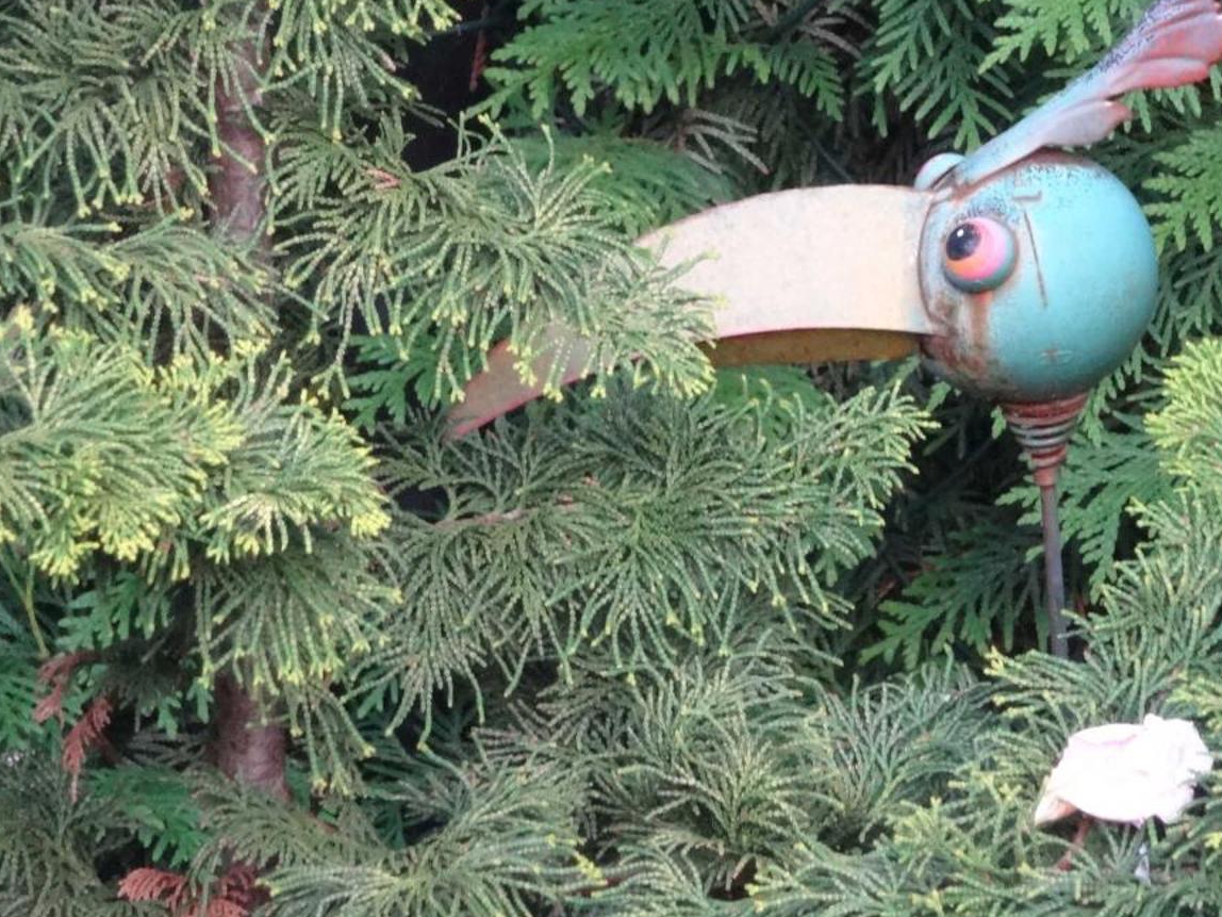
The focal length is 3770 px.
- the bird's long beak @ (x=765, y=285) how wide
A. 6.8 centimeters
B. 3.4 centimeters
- A.
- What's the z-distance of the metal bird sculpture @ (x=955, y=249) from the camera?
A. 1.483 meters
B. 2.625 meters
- A.
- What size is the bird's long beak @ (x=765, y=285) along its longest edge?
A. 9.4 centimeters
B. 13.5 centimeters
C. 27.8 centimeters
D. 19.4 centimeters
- D.
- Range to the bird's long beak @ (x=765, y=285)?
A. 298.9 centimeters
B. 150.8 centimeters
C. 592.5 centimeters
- B.
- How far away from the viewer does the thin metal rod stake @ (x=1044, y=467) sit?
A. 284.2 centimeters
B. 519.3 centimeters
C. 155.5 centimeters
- C.
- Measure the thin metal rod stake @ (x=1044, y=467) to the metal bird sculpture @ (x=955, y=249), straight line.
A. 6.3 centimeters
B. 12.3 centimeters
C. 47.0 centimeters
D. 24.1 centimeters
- B.
